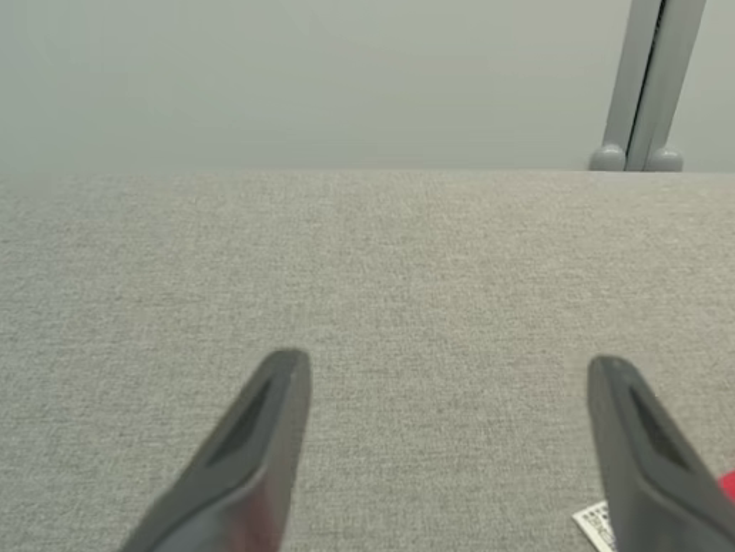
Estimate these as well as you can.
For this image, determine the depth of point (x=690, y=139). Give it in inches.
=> Roughly 30.1 in.
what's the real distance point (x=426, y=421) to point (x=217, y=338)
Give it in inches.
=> Roughly 3.6 in.
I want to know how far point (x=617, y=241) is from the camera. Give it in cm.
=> Roughly 33.4 cm.
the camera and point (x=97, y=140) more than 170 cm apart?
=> Nope.
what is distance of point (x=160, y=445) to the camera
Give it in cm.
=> Roughly 22.7 cm.
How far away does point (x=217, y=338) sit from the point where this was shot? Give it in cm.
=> Roughly 27.2 cm.
